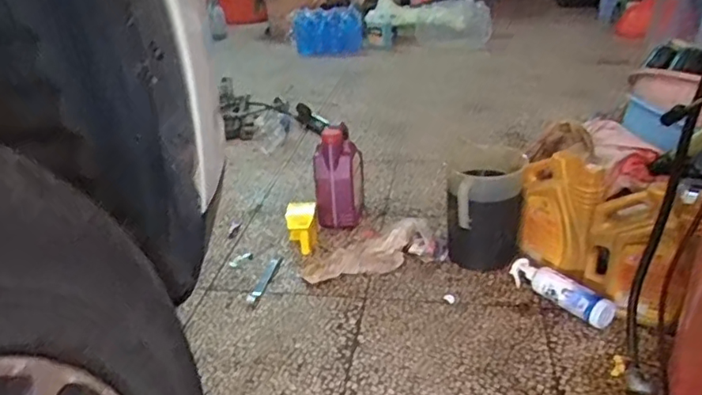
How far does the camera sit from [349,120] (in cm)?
242.9

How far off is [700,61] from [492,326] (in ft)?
2.443

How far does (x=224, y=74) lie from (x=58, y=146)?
6.629 ft

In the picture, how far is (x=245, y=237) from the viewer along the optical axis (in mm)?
1557

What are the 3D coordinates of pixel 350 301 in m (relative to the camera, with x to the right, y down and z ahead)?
(-0.001, 0.233, 1.295)

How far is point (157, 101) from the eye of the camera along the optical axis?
0.456m

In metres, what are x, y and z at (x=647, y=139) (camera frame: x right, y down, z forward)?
(0.680, -0.132, 1.351)

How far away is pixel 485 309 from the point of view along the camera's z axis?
1.256 m

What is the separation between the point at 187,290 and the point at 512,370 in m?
0.748

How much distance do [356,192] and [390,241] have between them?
0.166m

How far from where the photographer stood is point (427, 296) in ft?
4.297

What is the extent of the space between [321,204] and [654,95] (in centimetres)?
85.8

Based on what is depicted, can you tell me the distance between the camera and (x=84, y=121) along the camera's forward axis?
0.511 m

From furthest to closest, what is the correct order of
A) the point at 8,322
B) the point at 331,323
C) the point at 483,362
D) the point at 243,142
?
the point at 243,142
the point at 331,323
the point at 483,362
the point at 8,322

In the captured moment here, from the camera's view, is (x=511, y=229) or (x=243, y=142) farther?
(x=243, y=142)

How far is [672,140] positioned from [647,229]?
0.910ft

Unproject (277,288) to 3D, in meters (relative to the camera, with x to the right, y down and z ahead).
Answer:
(-0.172, 0.214, 1.361)

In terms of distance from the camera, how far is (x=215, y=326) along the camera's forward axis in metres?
1.249

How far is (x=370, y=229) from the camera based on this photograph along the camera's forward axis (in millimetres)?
1564

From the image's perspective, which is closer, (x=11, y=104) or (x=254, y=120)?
(x=11, y=104)

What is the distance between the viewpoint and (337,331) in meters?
1.218

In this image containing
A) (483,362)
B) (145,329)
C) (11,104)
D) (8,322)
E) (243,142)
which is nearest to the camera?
(8,322)

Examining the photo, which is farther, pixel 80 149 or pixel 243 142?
pixel 243 142
